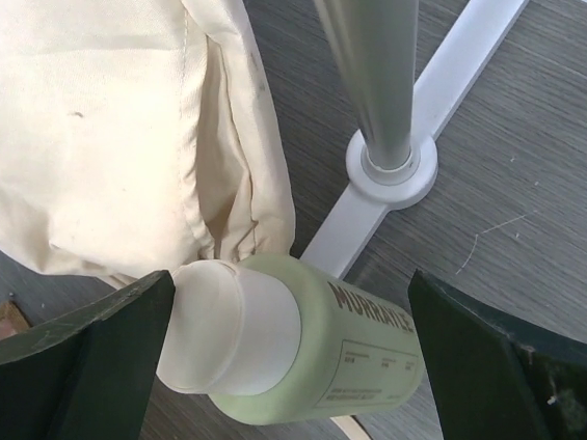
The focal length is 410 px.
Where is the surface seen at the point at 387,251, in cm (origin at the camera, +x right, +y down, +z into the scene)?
(6.2, 2.1, 27.0)

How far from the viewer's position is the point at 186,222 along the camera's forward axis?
188mm

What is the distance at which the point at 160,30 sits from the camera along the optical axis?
0.460 ft

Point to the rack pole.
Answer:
(370,73)

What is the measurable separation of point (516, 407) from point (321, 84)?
25.9 cm

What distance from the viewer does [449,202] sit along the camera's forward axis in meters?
0.262

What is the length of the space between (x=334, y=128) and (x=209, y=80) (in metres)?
0.149

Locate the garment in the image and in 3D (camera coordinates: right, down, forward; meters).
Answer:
(95, 114), at (-0.085, -0.045, 0.175)

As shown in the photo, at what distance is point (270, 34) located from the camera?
313 millimetres

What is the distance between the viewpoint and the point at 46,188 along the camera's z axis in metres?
0.206

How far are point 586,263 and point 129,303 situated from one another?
0.252m

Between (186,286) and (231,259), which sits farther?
(231,259)

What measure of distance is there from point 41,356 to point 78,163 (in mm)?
141

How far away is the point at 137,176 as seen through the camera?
0.185 meters

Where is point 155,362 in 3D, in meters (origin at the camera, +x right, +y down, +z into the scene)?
(-0.045, 0.047, 0.131)

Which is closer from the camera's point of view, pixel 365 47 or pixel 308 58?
pixel 365 47

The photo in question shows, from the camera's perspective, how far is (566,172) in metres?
0.245

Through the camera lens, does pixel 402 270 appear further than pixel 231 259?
Yes

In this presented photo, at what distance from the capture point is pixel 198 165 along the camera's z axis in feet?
0.570
